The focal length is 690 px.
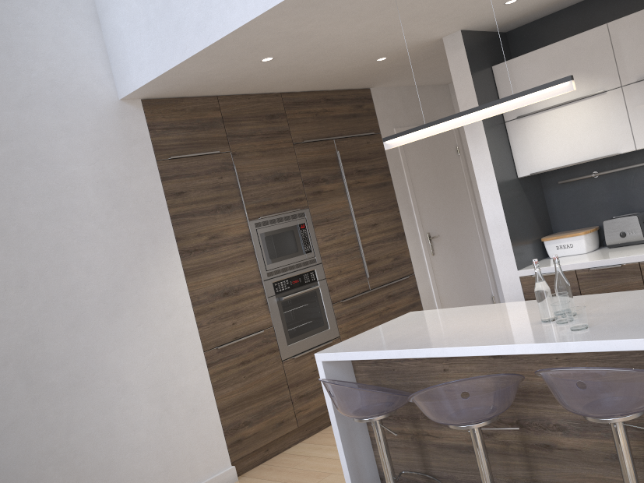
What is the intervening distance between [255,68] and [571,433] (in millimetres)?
2782

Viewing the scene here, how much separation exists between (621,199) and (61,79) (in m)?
3.64

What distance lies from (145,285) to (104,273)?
26cm

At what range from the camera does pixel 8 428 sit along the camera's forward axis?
11.7 feet

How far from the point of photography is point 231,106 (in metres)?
4.86

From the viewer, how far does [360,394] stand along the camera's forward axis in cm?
299

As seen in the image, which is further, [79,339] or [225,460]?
[225,460]

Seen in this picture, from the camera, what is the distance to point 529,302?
3397 mm

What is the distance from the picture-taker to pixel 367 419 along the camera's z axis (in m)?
3.09

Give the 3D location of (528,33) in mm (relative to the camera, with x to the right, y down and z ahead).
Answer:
(1465, -1479, 4849)

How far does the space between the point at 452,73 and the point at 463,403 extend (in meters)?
2.72

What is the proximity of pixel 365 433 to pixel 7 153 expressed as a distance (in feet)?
7.94

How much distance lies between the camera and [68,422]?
378cm

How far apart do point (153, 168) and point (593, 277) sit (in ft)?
9.27

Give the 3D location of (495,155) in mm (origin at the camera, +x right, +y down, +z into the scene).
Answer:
(1171, -580, 4620)

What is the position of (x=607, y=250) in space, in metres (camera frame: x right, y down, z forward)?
(1.89, 0.06, 4.52)

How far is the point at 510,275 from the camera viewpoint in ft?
15.2

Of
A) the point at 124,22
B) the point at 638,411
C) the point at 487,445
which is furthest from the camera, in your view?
the point at 124,22

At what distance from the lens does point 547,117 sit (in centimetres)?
454

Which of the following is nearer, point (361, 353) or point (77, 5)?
point (361, 353)

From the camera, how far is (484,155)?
4.60 meters

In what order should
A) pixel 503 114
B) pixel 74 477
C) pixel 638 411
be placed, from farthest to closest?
pixel 503 114 > pixel 74 477 > pixel 638 411

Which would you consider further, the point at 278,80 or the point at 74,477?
the point at 278,80
